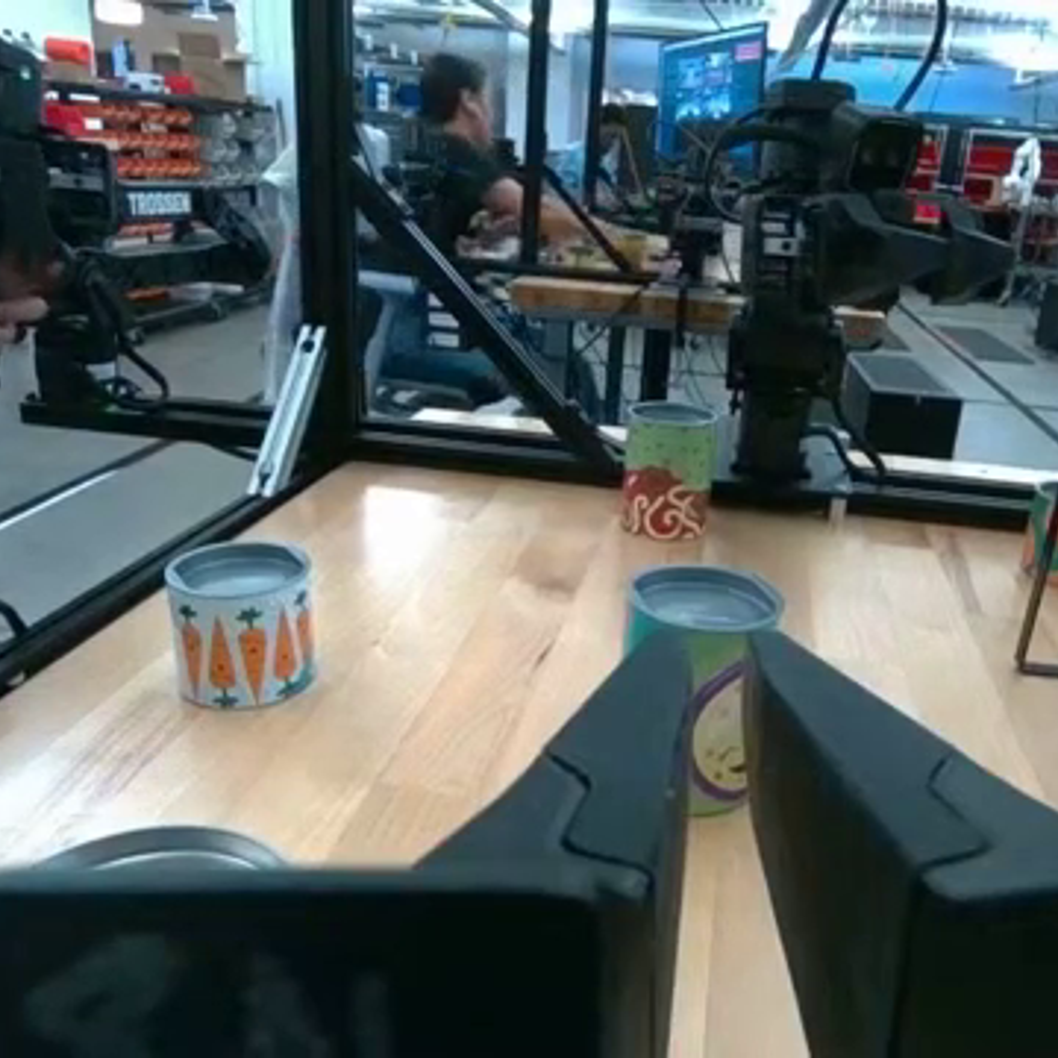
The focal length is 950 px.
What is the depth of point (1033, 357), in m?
4.419
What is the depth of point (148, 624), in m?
0.501
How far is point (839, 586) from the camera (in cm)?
61.6
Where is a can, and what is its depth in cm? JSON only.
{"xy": [233, 583], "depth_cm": 44.0}
